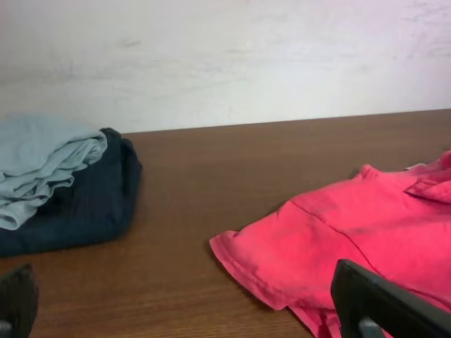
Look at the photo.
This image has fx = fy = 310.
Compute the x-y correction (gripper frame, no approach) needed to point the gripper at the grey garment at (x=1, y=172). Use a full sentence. Aligning the claw with the grey garment at (x=1, y=172) in gripper coordinates takes 19.5 centimetres to the left and 7.1 centimetres down.
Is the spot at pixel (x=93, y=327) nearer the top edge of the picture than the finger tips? No.
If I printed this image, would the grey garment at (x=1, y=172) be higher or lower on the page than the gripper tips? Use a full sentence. The grey garment at (x=1, y=172) is higher in the image.
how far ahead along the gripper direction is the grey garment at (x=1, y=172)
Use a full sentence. The approach depth from the fingertips to the grey garment at (x=1, y=172) is about 21.4 centimetres.
